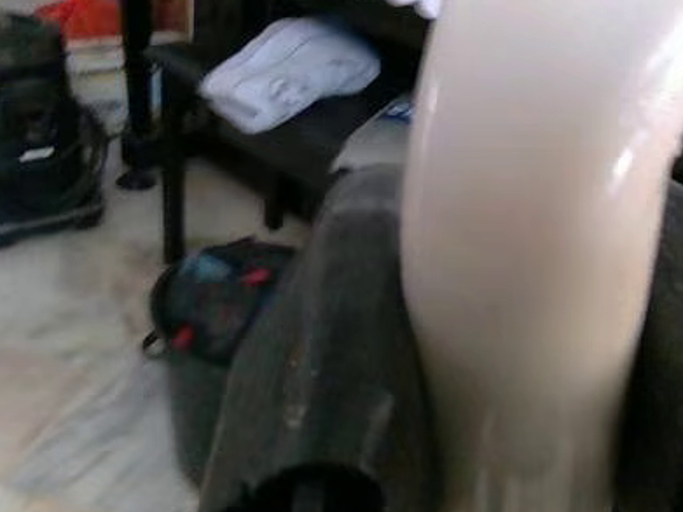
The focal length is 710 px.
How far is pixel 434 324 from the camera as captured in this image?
0.064 meters

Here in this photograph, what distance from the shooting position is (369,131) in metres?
0.886

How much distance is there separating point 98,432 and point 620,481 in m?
1.092

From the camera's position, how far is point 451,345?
0.211 feet

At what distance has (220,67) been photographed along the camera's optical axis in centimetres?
100.0

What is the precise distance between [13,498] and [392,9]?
79.7 cm

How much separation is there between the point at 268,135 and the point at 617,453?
3.182 feet

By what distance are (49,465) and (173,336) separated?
29.0 cm

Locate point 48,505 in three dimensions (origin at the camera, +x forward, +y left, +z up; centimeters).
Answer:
(97.5, 37.4, -31.8)

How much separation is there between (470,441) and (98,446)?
1073mm

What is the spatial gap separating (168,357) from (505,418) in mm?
866

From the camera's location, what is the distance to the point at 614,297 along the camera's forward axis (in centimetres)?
6.0

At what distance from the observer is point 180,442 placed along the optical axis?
38.63 inches

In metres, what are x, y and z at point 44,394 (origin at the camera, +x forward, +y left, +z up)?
(1.122, 0.442, -0.203)

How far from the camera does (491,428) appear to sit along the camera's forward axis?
66 millimetres

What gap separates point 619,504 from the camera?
0.071 metres

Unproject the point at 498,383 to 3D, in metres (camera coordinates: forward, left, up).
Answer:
(0.064, -0.014, -0.011)

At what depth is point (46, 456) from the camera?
103.2 cm
